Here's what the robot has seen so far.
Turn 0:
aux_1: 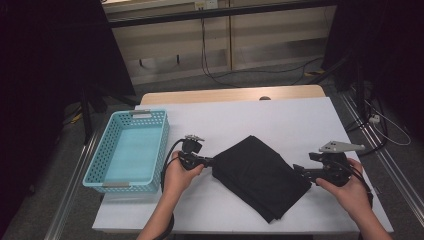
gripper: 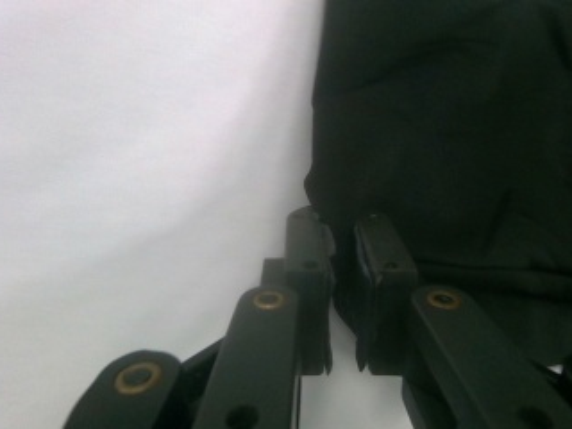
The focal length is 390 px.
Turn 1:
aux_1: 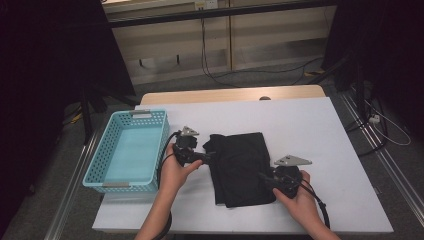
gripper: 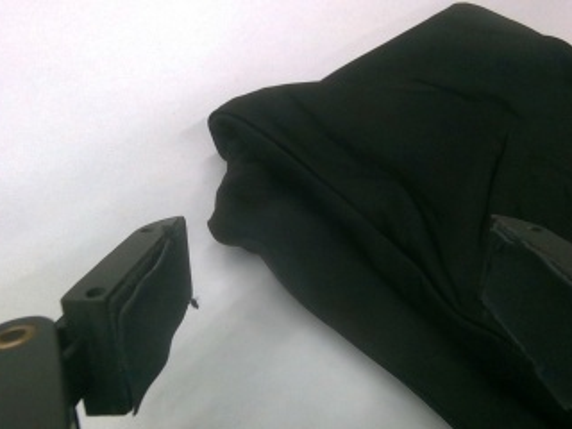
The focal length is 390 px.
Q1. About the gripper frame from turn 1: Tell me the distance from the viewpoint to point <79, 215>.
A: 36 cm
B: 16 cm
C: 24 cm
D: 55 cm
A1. B

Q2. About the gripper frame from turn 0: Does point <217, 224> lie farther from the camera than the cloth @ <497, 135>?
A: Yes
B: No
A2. B

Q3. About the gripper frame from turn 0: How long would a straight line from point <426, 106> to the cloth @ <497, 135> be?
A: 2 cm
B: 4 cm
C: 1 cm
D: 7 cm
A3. B

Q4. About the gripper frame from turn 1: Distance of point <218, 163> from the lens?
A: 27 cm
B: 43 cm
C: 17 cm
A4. C

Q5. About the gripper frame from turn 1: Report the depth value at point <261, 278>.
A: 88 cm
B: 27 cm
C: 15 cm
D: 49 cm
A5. C

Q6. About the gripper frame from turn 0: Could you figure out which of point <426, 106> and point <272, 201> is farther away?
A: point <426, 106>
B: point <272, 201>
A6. A

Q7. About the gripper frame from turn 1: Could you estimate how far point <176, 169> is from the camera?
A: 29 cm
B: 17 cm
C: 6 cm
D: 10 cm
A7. B

